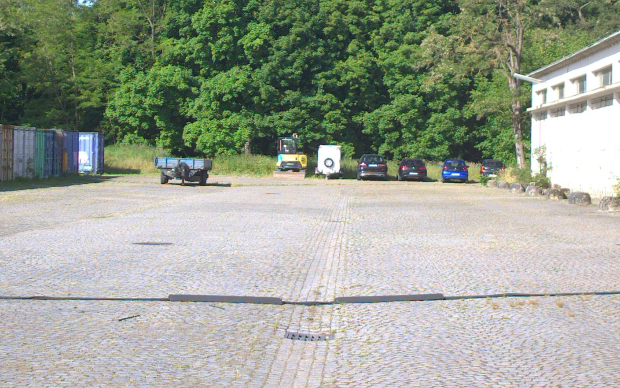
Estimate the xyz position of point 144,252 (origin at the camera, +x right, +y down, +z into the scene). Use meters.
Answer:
(-2.56, 0.90, 23.33)

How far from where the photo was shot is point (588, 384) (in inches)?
411

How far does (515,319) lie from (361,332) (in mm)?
1567

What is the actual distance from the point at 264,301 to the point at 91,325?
2771mm

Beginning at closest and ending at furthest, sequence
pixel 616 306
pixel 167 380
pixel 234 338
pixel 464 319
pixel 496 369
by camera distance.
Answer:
pixel 167 380, pixel 496 369, pixel 234 338, pixel 464 319, pixel 616 306

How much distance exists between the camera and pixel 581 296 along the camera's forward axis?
16834 mm

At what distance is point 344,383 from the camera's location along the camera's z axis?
10689mm

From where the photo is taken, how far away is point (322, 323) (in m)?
14.9

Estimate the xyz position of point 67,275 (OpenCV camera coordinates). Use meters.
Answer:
(-2.98, 1.00, 18.45)

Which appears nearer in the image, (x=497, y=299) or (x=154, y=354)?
(x=154, y=354)

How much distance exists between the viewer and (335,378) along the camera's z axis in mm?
11094

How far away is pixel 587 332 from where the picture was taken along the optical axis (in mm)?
13528

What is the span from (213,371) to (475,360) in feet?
7.17

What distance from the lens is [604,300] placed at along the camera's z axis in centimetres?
1610

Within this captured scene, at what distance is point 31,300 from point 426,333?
14.3 ft

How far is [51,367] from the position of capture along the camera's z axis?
427 inches

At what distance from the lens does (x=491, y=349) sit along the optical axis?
12503mm

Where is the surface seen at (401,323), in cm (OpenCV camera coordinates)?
(88, 124, 1454)

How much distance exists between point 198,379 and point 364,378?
3.97ft

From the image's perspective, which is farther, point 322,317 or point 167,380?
point 322,317

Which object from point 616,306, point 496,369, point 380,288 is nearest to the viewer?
point 496,369

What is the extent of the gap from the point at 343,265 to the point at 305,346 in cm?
901

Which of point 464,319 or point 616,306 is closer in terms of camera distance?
point 464,319
